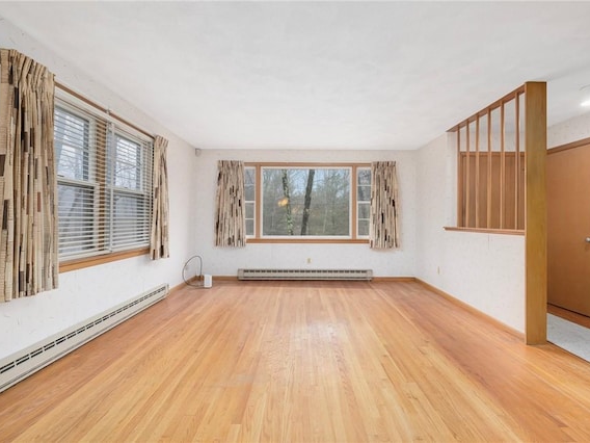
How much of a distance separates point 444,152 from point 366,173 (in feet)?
4.71

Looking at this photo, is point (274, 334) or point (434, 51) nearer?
point (434, 51)

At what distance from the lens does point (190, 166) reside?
201 inches

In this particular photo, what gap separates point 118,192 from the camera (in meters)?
3.21

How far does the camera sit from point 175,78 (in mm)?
2657

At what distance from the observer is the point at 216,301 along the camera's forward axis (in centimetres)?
394

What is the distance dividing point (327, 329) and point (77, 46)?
10.7 ft

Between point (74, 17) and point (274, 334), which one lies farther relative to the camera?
point (274, 334)

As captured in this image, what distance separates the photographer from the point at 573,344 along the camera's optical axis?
2506mm

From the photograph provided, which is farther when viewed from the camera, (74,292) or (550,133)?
(550,133)

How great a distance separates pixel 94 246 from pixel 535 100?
448 cm

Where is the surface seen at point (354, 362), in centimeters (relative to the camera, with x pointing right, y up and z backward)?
(47, -111, -220)

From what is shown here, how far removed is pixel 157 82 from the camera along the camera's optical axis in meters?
2.75

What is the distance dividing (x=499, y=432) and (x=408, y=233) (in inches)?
157

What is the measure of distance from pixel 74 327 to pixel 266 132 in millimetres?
3189

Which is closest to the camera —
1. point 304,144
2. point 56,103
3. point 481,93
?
point 56,103

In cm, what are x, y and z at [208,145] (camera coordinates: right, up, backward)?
(-154, 136, -504)

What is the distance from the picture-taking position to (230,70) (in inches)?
97.4

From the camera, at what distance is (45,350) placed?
217cm

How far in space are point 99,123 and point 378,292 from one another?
13.7 feet

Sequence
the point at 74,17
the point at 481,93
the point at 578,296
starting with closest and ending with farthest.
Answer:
the point at 74,17, the point at 481,93, the point at 578,296

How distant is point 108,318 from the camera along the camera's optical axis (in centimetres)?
286

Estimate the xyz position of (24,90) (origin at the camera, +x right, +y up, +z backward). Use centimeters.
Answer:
(-184, 89, -196)
